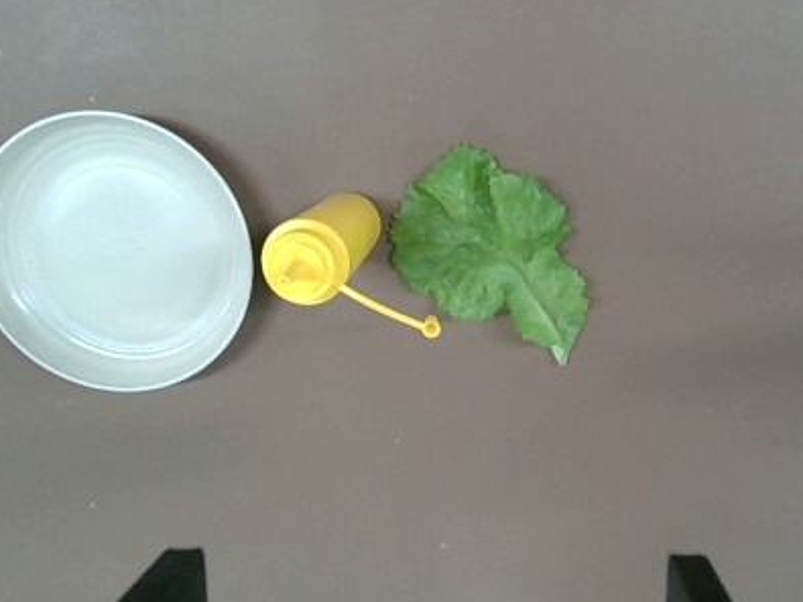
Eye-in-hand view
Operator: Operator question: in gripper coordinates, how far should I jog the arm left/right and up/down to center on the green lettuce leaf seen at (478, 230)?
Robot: right by 0.1 in; up by 2.1 in
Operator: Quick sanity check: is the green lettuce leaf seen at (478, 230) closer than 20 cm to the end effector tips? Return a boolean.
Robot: false
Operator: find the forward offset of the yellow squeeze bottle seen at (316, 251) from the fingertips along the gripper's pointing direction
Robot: approximately 10.0 in
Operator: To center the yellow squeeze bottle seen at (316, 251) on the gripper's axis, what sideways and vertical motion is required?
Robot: left by 3.1 in; up by 1.9 in
